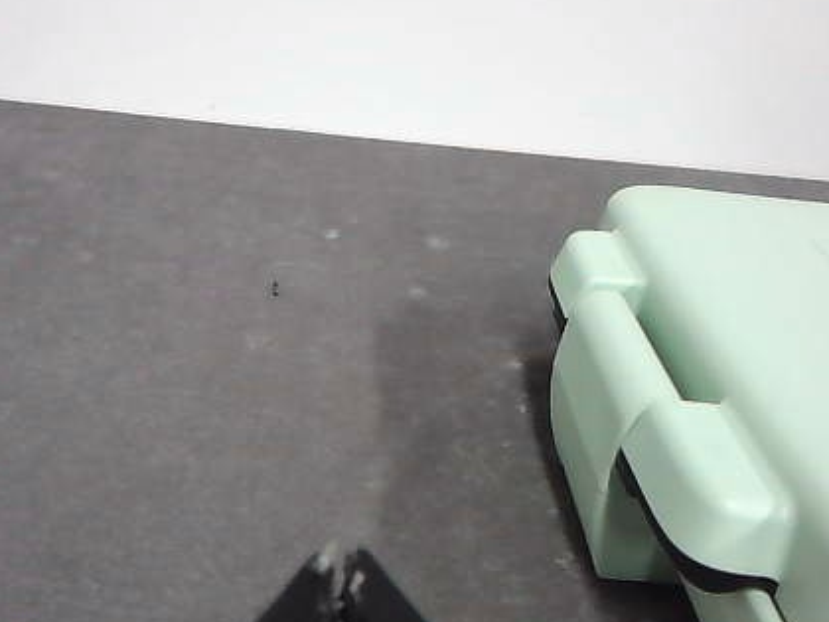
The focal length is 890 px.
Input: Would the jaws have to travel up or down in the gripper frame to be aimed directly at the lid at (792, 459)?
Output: down
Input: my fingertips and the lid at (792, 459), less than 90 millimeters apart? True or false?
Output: false
